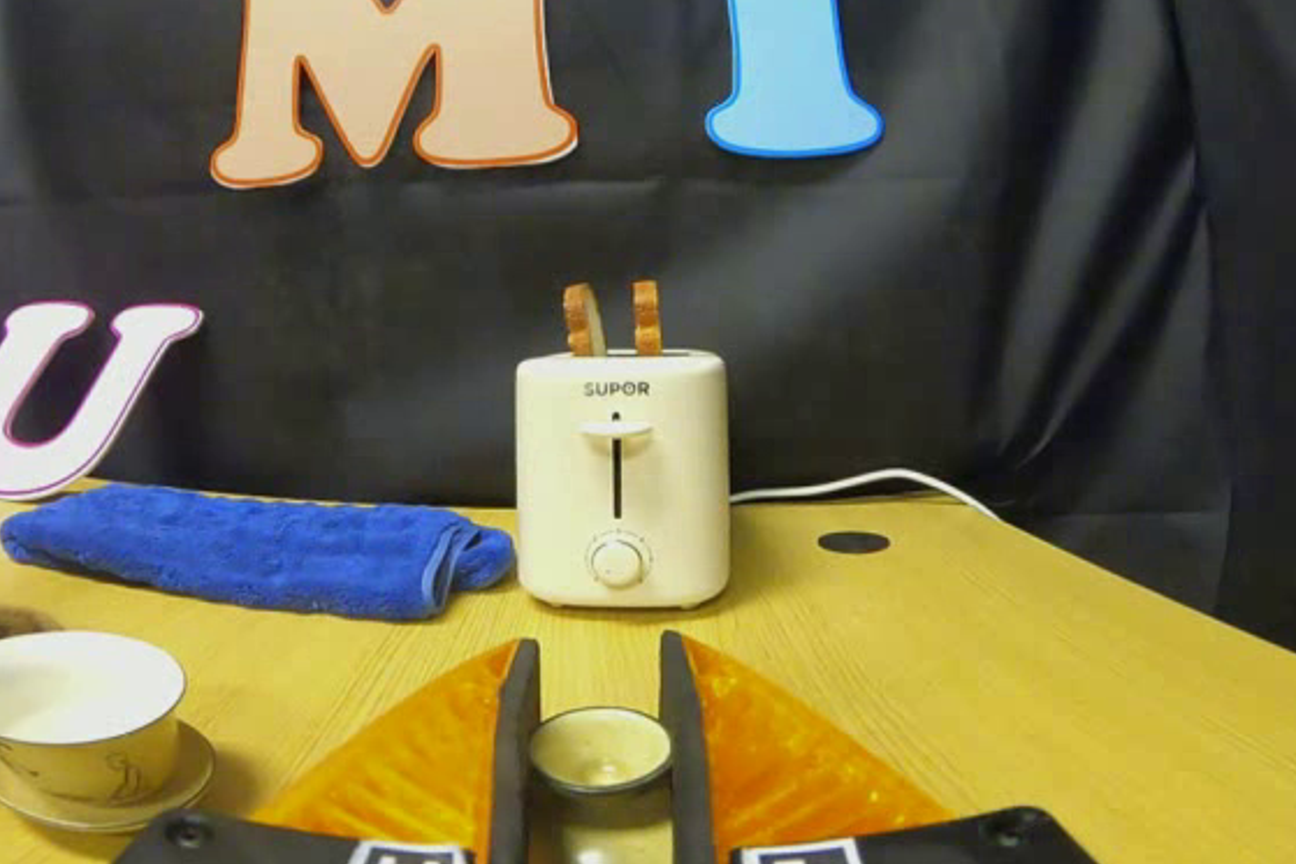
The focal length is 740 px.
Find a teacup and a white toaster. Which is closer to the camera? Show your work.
Teacup: at (66, 698), depth ≈ 20.8 cm
White toaster: at (622, 415), depth ≈ 43.0 cm
Comparison: 20.8 < 43.0
Answer: teacup
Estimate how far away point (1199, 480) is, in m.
0.576
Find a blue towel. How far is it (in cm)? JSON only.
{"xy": [323, 559], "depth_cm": 45.5}
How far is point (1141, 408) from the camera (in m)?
0.619
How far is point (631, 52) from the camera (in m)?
0.709
